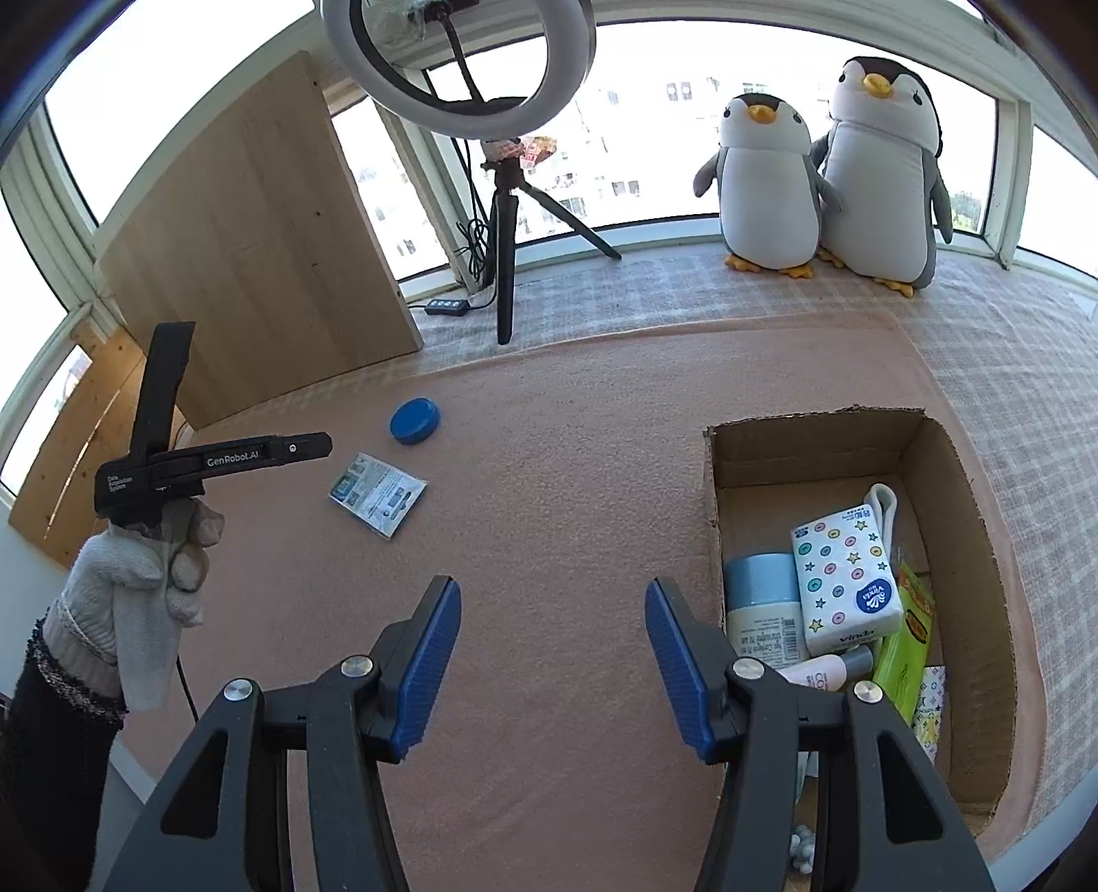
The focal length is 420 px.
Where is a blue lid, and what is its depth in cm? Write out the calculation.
Position in the image: (413, 423)
Edges: (396, 439), (433, 402)
Apparent size = sqrt((433 - 396)^2 + (439 - 402)^2) = 52 px
True size: about 5.0 cm
Distance from the camera = focal length * true size / apparent size = 420 * 5.0 / 52 = 40.4 cm
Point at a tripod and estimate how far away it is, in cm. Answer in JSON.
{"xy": [508, 171], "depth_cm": 34.1}
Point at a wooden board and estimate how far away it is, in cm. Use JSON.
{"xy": [253, 239], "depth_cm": 35.7}
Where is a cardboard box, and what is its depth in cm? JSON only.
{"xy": [783, 472], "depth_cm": 25.3}
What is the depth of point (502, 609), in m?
0.27
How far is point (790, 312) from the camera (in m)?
0.36
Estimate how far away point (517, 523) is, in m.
0.31
